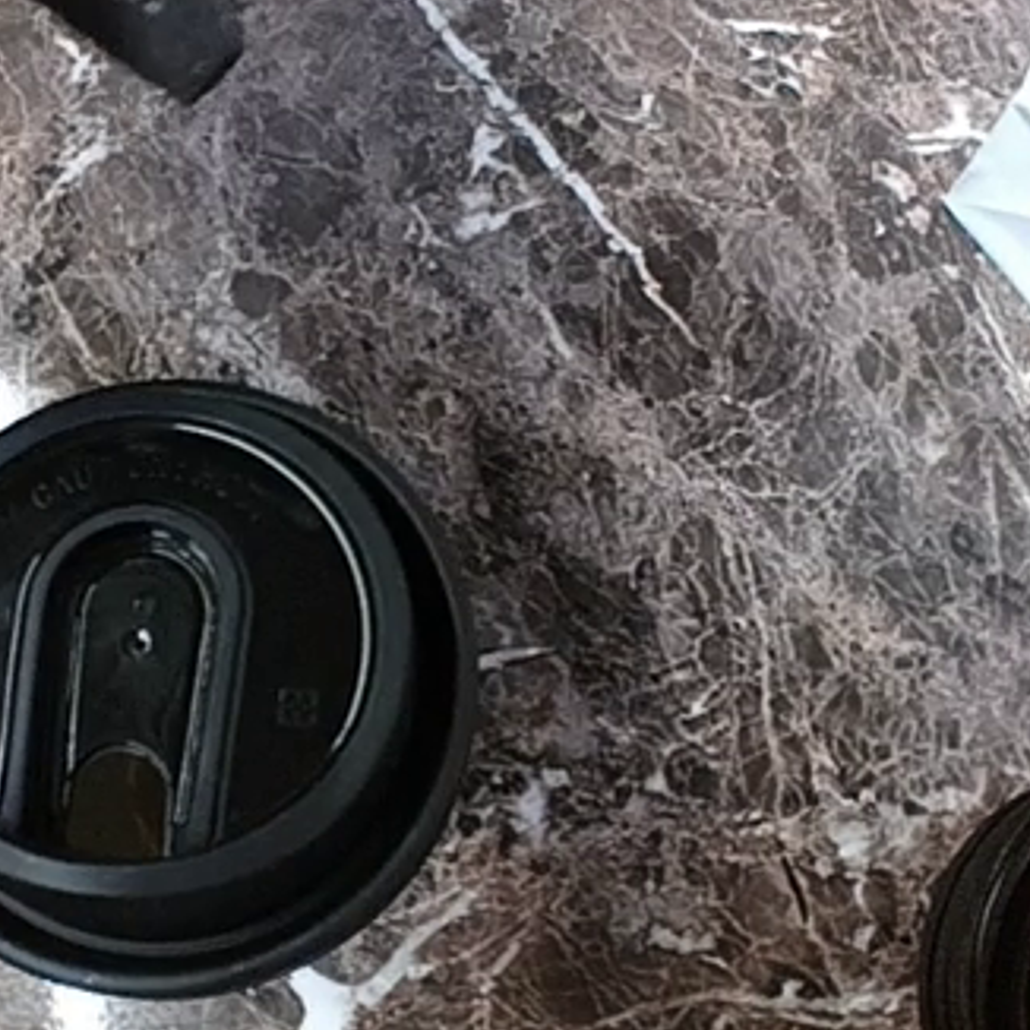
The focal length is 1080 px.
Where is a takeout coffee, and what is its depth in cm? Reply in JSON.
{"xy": [159, 677], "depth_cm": 13.6}
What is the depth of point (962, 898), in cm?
20.2
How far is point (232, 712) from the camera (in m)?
0.13
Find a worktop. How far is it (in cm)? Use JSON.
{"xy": [712, 393], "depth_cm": 27.5}
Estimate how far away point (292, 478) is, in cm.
14.4
